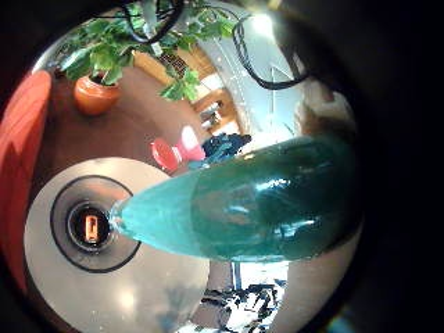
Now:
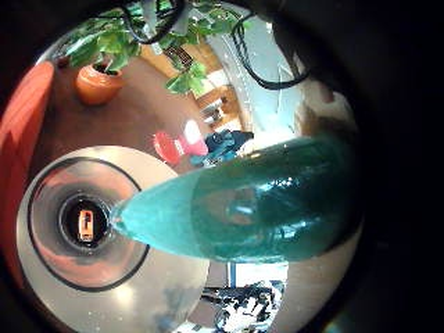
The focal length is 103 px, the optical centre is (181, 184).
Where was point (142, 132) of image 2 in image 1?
[140, 141]
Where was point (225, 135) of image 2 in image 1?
[222, 138]
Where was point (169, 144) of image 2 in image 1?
[168, 152]
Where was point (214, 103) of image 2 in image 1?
[210, 107]
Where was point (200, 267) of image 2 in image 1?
[200, 267]
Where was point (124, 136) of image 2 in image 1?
[123, 147]
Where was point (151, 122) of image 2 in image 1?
[149, 131]
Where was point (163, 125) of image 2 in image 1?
[160, 133]
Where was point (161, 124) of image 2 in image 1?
[159, 132]
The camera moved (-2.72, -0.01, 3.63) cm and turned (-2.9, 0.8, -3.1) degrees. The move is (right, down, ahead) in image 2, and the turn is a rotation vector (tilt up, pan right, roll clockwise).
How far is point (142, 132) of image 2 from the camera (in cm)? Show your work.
Match in image 1: (140, 141)
Lens distortion: too large to triangulate
Estimated depth ≈ 150.1 cm
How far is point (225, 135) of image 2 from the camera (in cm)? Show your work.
Match in image 1: (222, 138)
Lens distortion: too large to triangulate
Estimated depth ≈ 200.7 cm
